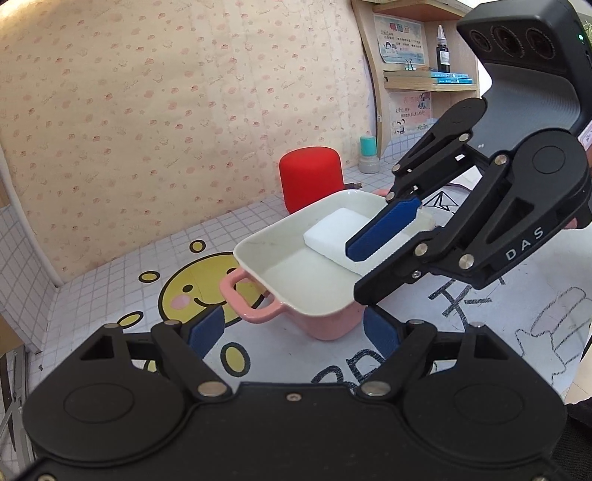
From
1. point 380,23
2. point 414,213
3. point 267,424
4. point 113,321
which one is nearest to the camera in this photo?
point 267,424

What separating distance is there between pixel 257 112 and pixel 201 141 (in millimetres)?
88

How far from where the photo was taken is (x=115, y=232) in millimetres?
324

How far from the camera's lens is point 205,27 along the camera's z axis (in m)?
0.262

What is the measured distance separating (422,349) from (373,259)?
6.25 inches

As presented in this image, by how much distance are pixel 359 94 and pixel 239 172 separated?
24.8cm

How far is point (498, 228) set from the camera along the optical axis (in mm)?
90

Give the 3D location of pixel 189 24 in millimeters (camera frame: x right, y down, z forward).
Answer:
(-133, -273, 252)

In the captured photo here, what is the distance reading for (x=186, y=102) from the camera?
0.302m

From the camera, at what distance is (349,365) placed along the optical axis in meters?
0.171

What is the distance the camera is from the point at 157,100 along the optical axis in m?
0.280

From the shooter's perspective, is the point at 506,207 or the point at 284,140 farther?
the point at 284,140

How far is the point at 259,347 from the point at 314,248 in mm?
109

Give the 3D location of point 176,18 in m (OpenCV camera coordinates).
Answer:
(-0.149, -0.280, 0.240)

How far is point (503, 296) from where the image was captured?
7.35 inches

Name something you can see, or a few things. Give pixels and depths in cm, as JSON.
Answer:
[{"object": "white sponge", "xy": [335, 232], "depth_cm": 26.0}, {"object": "red cylinder speaker", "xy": [311, 178], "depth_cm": 30.6}, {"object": "shelf", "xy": [432, 87], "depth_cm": 34.1}, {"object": "pink rectangular bowl", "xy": [296, 274], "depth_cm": 24.6}, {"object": "teal-capped bottle", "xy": [369, 155], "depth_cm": 43.8}, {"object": "patterned wall", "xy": [147, 110], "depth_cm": 28.0}]

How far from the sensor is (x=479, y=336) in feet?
0.263

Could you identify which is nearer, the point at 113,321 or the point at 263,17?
the point at 113,321
